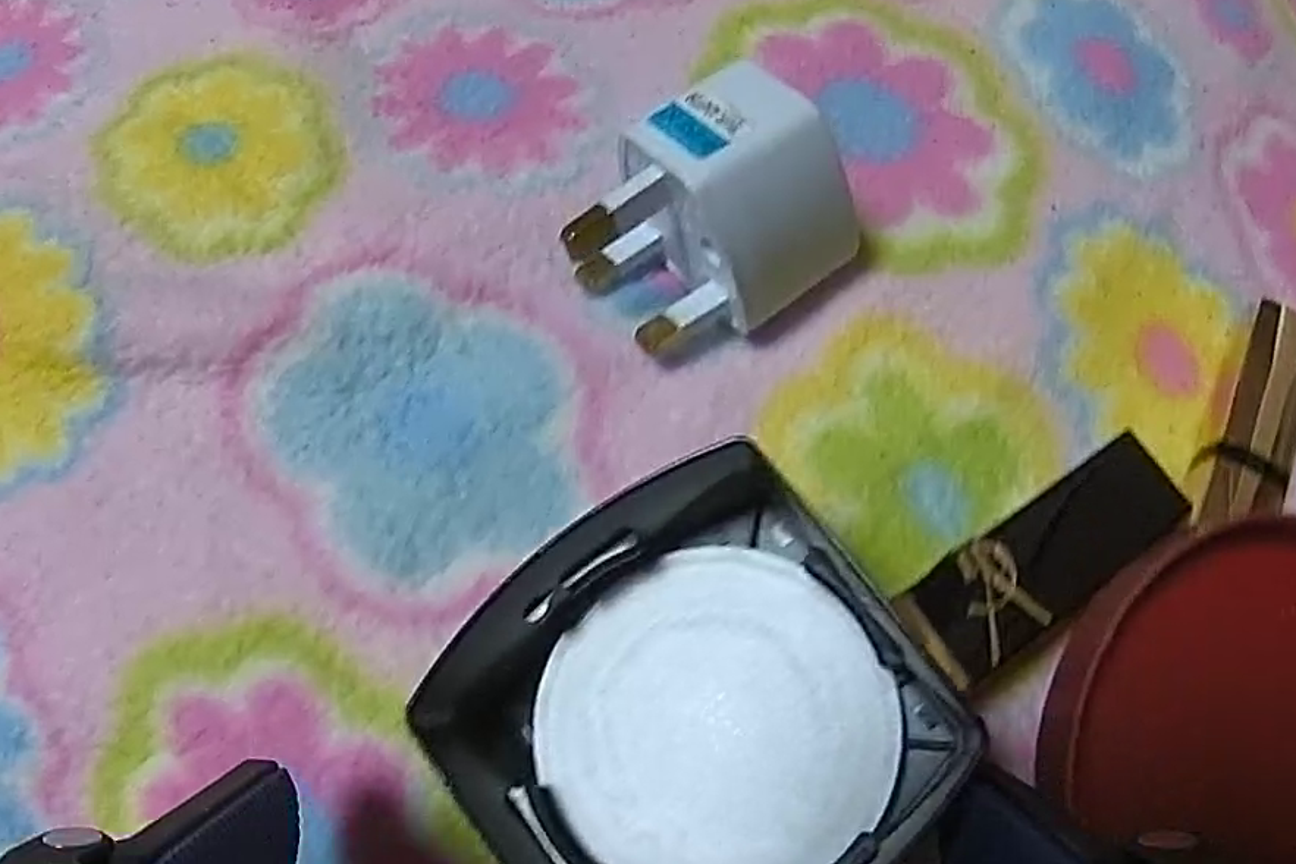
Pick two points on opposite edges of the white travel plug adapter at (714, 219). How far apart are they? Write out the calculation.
True size ≈ 4.2 cm
Edges: (644, 118), (779, 312)
Apparent size = √((779 - 644)² + (312 - 118)²) = 236 px
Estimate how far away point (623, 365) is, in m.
0.194
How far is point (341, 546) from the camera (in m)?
0.179
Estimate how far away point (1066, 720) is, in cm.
14.6
